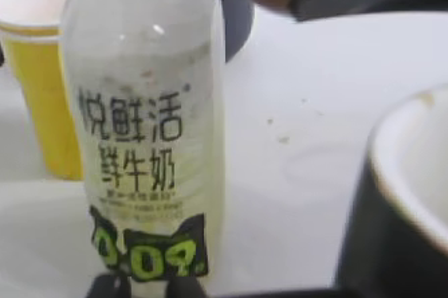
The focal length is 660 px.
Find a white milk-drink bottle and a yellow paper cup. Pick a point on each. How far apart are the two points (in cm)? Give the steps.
White milk-drink bottle: at (145, 89), depth ≈ 19.8 cm
Yellow paper cup: at (44, 61), depth ≈ 28.2 cm
Gap in the image plane ≈ 4.6 cm
Depth gap = 28.2 - 19.8 = 8.4 cm
Distance = √(gap in the image plane² + depth gap²) = √(4.6² + 8.4²) = 9.6 cm
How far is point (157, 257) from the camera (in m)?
0.23
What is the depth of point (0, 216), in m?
0.30
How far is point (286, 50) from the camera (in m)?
0.42
